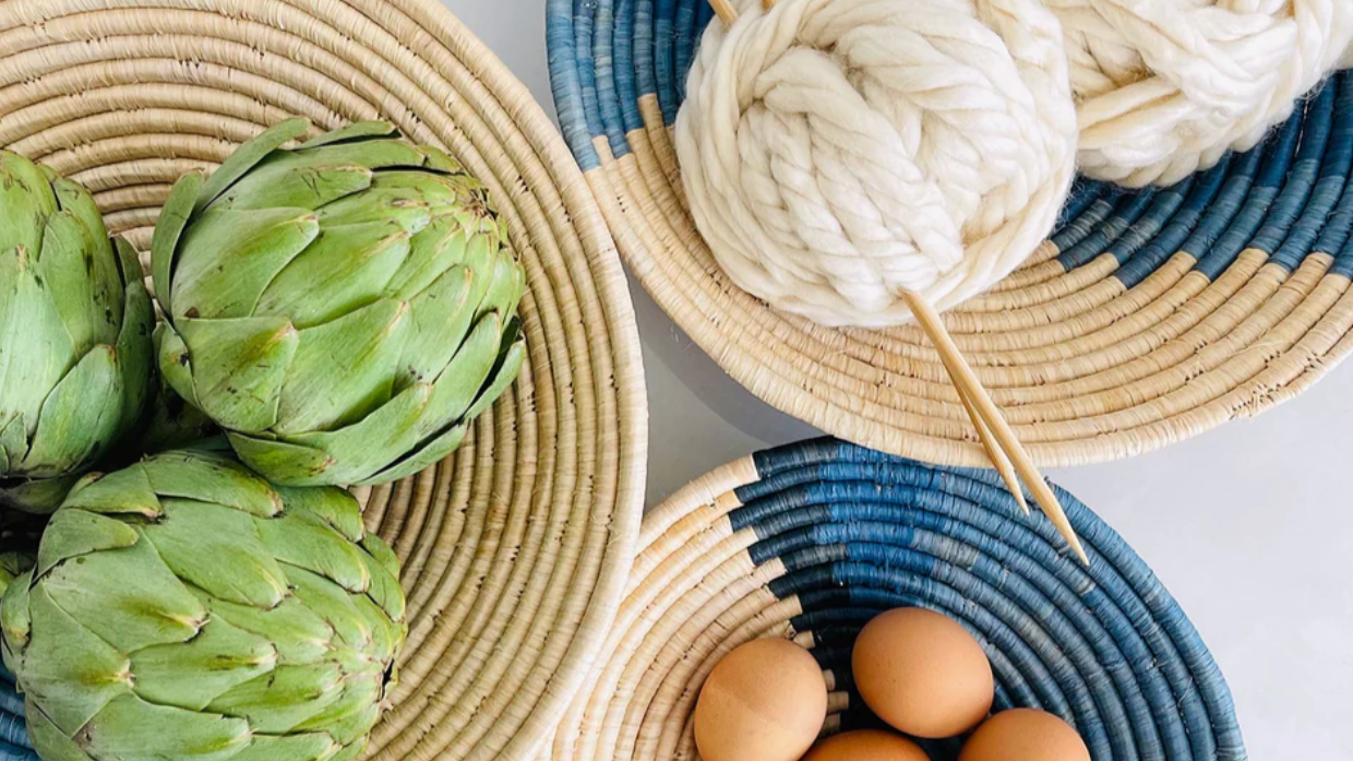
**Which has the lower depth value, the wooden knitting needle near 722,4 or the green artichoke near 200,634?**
the green artichoke

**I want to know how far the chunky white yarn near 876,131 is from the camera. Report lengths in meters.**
0.57 m

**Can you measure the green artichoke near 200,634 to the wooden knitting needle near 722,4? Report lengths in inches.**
11 in

